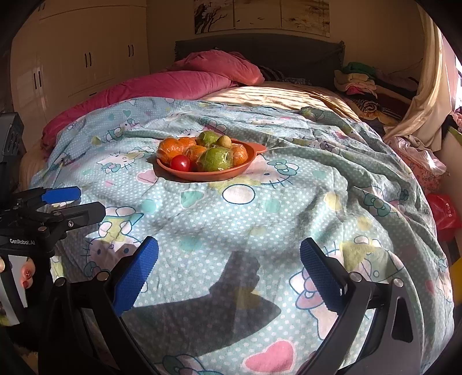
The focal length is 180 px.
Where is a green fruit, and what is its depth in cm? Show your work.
Location: (217, 158)
Opposite edges: (199, 158), (232, 158)
Apparent size = 232 − 199 = 33 px
Real size ≈ 4.0 cm
Depth = focal length × real size ÷ apparent size = 180 × 4.0 ÷ 33 = 21.8 cm
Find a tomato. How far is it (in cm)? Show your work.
Location: (180, 163)
Opposite edges: (170, 160), (190, 165)
Apparent size = √((190 − 170)² + (165 − 160)²) = 21 px
Real size ≈ 2.8 cm
Depth = focal length × real size ÷ apparent size = 180 × 2.8 ÷ 21 = 24.0 cm
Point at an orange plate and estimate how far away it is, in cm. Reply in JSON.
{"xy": [254, 148], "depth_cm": 26.2}
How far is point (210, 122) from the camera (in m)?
0.361
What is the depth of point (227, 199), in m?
0.200
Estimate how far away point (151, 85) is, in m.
0.541
